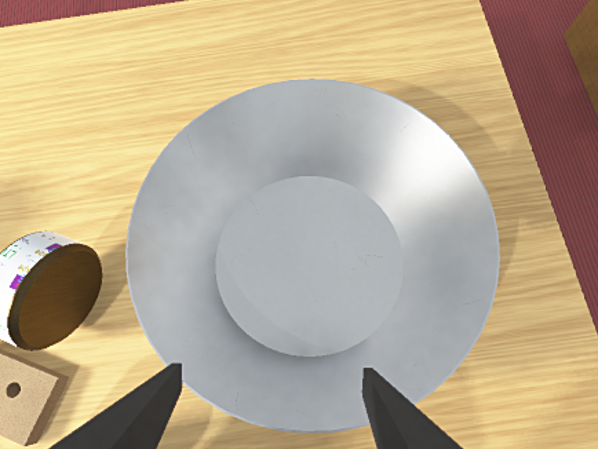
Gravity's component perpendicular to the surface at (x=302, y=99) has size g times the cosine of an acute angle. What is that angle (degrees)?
57°
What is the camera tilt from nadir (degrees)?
21°
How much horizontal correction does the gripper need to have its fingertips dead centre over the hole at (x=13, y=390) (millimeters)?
216 mm
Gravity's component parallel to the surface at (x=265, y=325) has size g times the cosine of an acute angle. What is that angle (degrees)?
90°
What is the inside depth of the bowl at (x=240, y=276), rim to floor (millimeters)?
67 mm
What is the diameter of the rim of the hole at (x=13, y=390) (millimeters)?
12 mm
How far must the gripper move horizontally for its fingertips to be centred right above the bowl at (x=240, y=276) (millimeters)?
93 mm
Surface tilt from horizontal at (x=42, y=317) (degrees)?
90°
